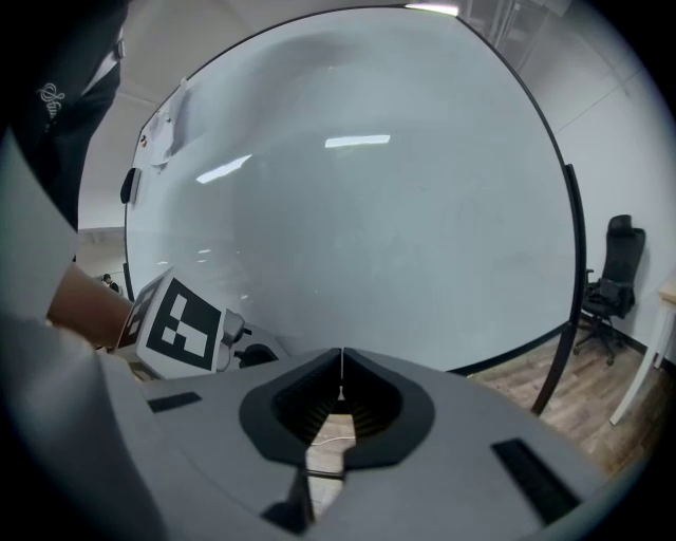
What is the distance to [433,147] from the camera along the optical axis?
153 millimetres

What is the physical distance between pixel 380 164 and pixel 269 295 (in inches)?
8.67

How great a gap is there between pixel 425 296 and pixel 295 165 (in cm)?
23.2

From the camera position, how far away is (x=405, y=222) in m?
0.17

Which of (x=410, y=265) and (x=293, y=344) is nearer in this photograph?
(x=410, y=265)

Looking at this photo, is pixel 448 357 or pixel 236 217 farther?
pixel 236 217

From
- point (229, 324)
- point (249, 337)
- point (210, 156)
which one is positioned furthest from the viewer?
point (210, 156)

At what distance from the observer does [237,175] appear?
0.19 m

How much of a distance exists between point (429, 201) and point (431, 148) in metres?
0.07

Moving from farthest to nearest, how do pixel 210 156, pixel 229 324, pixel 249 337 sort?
1. pixel 210 156
2. pixel 249 337
3. pixel 229 324

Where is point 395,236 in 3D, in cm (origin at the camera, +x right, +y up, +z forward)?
(6.3, 4.0, 17.5)

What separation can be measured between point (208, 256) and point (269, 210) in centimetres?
13.7

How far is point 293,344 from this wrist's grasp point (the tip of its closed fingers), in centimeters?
13.1

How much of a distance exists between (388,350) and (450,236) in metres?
0.16

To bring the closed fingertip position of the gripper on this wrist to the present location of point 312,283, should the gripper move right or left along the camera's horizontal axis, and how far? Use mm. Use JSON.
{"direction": "left", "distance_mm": 28}

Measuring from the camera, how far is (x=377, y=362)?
81mm

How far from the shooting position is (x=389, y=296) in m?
0.18

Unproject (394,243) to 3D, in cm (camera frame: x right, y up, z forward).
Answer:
(6.2, 3.1, 17.6)

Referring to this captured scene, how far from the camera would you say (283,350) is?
20.2cm

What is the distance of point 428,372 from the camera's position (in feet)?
0.22

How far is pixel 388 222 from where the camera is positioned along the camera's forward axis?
17.4cm

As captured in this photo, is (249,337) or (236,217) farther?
(236,217)

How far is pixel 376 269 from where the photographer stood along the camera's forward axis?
182 millimetres

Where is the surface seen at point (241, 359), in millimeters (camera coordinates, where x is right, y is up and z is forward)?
(-110, -99, 147)

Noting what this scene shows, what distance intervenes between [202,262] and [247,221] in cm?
12.1

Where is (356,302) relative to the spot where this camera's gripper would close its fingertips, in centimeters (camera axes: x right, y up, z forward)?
(2.6, 1.4, 8.4)

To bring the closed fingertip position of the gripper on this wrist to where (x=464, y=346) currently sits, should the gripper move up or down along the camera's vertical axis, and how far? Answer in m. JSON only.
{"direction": "down", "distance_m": 0.051}
